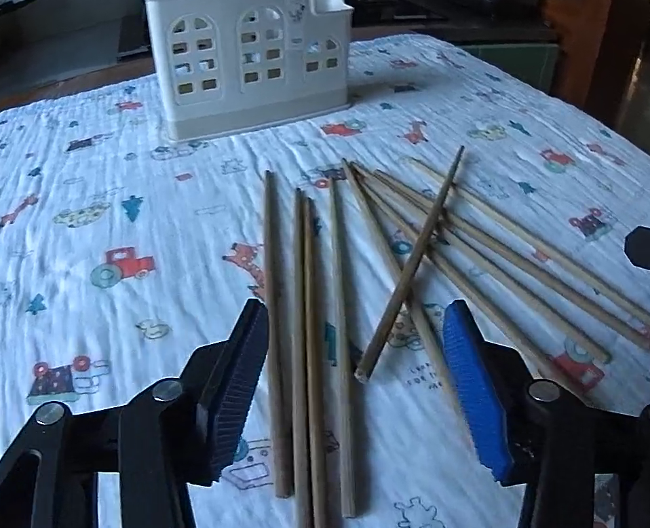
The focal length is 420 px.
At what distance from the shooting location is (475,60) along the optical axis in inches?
22.02

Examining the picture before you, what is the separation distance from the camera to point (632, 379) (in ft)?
0.606

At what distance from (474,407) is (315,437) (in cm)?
10.7

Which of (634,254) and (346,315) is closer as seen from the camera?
(634,254)

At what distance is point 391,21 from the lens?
0.798 m

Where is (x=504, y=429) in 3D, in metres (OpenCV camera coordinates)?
(0.033, 0.033, 0.070)

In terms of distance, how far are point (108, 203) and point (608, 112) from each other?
1.378 m

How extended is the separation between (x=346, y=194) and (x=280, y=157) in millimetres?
73

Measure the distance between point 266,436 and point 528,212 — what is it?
0.793 ft

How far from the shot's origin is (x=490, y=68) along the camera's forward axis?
536 mm

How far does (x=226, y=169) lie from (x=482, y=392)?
0.957ft

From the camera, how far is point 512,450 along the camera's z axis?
2.61 inches

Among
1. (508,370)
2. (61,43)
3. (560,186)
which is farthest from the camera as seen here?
(61,43)

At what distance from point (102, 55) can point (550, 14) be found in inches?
46.18

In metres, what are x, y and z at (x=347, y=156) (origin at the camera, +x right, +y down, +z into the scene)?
(0.018, -0.089, 0.341)

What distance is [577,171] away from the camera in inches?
13.09

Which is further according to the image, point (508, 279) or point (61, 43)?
point (61, 43)

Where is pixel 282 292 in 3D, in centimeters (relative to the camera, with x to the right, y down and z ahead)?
(-2.4, 1.6, 24.1)

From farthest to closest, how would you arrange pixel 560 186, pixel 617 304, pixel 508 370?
pixel 560 186
pixel 617 304
pixel 508 370

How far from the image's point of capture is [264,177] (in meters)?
0.314

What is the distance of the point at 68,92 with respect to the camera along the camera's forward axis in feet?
1.594

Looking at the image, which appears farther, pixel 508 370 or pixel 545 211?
pixel 545 211

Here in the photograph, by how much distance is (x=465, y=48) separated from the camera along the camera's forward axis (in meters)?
0.806
